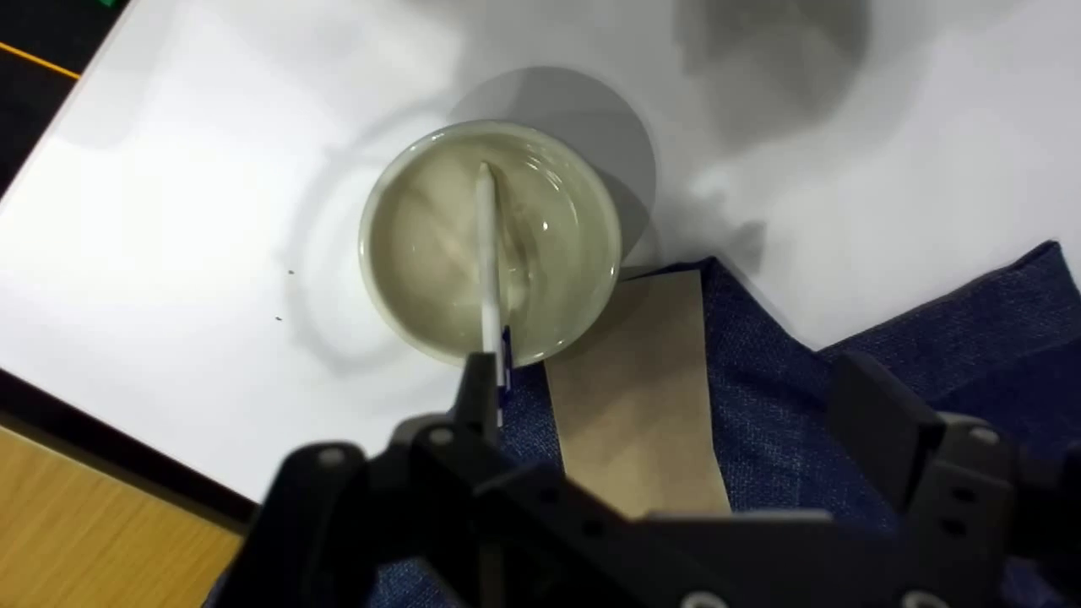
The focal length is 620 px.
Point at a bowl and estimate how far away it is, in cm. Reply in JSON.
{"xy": [561, 247], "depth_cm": 33.8}
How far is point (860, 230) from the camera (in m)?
0.398
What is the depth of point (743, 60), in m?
0.344
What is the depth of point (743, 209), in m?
0.381
